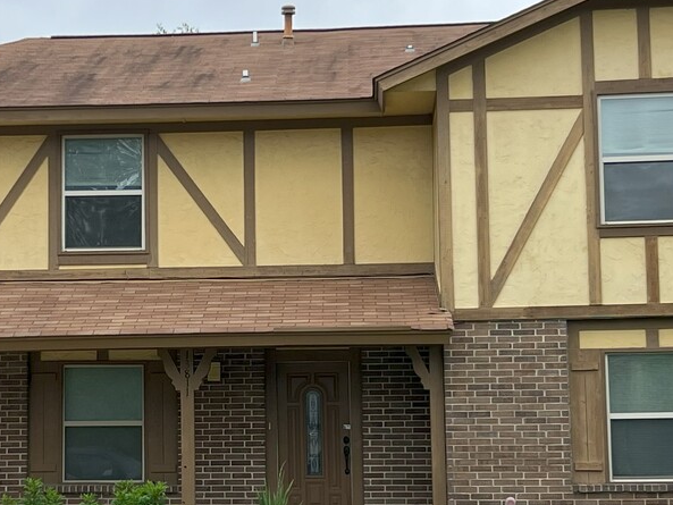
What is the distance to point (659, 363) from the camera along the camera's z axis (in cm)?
1633

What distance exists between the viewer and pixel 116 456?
670 inches

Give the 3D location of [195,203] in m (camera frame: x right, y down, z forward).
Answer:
(-1.77, -0.62, 17.65)

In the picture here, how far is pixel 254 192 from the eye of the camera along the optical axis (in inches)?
695

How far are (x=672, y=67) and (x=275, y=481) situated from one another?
660cm

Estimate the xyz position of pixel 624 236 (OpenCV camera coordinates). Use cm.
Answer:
(320, -17, 1627)

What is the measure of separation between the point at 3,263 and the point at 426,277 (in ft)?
17.4

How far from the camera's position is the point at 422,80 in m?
16.5

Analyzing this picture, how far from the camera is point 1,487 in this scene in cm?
1673

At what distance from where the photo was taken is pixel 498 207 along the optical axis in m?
16.4

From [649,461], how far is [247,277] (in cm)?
519

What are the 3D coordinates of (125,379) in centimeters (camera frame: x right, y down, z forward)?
(-260, 157, 1717)

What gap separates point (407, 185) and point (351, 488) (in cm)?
379

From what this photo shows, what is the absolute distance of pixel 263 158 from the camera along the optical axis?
58.0ft

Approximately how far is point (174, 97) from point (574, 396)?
6.03 m

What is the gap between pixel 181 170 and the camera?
17642 millimetres

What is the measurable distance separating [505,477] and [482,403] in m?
0.85

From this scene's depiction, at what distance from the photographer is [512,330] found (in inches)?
637
